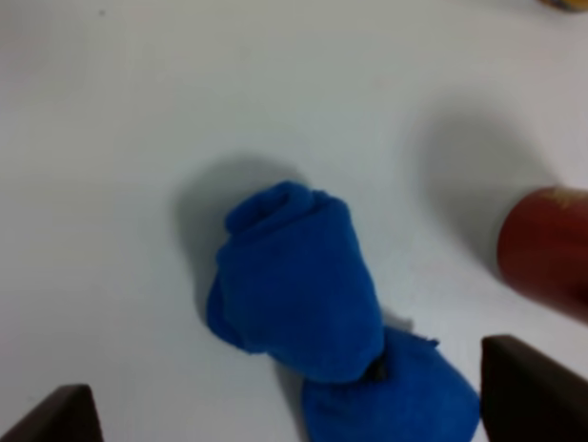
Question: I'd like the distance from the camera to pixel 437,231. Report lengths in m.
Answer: It's roughly 0.309 m from the lens.

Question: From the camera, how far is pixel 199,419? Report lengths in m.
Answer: Roughly 0.297 m.

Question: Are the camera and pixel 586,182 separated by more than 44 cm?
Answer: nope

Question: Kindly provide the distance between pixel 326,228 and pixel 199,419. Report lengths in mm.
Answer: Straight line: 125 mm.

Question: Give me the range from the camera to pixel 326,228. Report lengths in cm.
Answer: Pixel 326,228 sits about 24.9 cm away.

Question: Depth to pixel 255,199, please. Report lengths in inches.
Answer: Pixel 255,199 sits about 10.4 in away.

